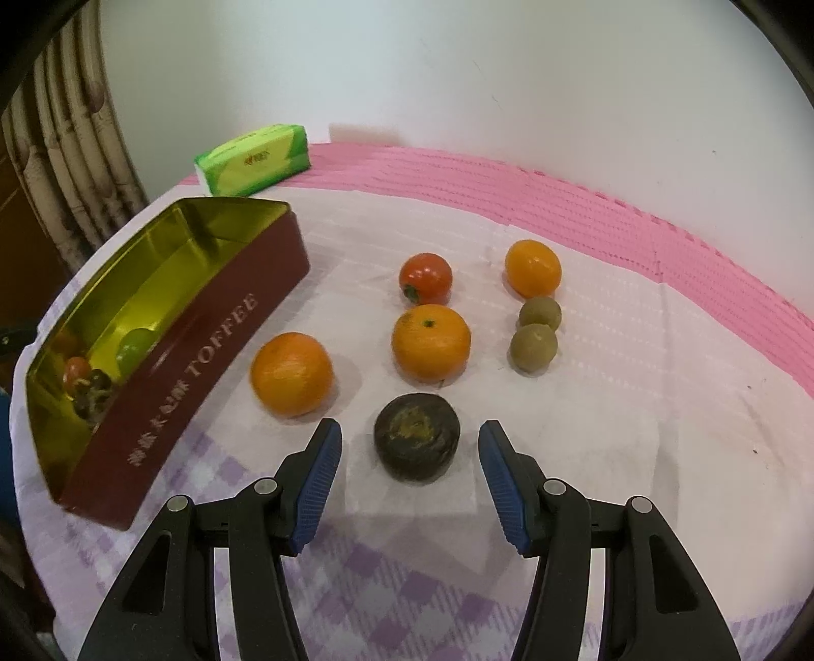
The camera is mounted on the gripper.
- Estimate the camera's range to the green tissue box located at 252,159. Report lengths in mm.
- 277 millimetres
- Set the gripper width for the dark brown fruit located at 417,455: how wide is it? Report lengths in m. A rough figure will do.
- 0.03 metres
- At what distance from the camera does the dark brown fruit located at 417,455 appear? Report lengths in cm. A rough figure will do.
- 11 centimetres
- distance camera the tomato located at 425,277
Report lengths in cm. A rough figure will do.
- 17 centimetres
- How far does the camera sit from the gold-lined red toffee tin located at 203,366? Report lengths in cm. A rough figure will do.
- 14 centimetres
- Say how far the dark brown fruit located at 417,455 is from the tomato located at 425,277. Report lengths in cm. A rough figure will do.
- 10 centimetres
